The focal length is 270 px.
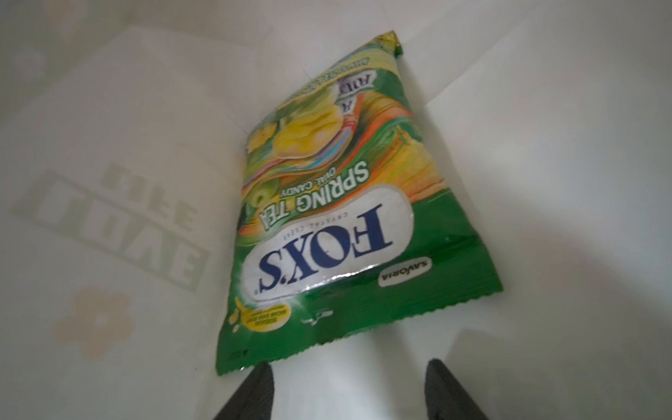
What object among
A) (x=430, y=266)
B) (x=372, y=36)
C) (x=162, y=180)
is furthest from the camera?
(x=372, y=36)

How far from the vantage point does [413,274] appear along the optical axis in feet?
0.350

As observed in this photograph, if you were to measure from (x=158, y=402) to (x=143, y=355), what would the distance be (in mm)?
19

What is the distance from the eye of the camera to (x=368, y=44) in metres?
0.170

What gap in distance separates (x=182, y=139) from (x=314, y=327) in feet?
0.440

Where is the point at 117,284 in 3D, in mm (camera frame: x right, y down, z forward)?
(-90, 29, 116)

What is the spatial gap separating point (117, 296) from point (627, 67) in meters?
0.236

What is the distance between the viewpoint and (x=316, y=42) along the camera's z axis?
18.6cm

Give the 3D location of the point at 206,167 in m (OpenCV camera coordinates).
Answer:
(-0.082, -0.025, 0.178)

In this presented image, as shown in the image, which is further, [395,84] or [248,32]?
[248,32]

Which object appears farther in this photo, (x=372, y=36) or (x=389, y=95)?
(x=372, y=36)

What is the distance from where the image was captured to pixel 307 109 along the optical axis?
0.171 m

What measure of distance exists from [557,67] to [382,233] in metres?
0.115

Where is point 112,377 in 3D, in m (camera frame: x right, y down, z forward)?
(-0.084, 0.059, 0.104)

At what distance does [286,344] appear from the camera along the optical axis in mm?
121

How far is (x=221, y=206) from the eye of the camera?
17.4cm

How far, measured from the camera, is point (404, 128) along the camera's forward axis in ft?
0.432

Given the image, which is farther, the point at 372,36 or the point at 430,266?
the point at 372,36

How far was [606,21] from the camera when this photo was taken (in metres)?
0.121

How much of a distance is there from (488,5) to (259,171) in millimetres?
157

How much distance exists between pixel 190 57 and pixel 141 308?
0.496 feet

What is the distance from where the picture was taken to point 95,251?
11.5 cm

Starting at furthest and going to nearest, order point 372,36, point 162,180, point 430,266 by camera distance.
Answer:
point 372,36, point 162,180, point 430,266
